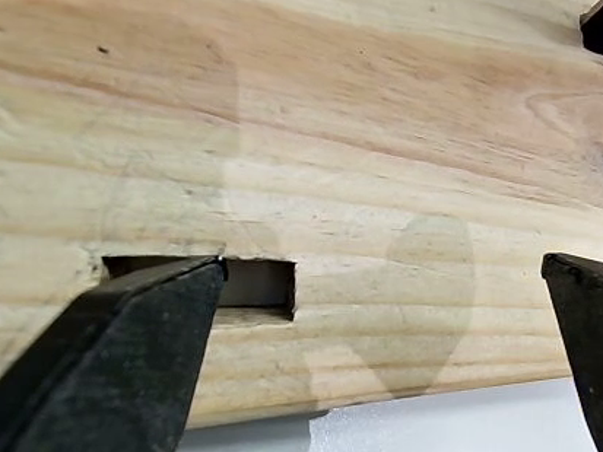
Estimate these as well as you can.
What depth would a depth sensor at the camera report for the surface at (237,212) in cm?
Answer: 10.9
distance camera the surface at (586,239)
Give it in cm.
Answer: 13.0
How far does the surface at (393,427) lie from the point of view of this shot in cm?
Answer: 12.1
How far away from the viewer does the surface at (352,180) sit in cm?
Answer: 11.9
Depth estimate for the surface at (154,279), please. Give it in cm.
Answer: 7.8
Please compute the straight-line distance between the surface at (352,180) and the surface at (586,239). Give it in cm.
Answer: 7.9
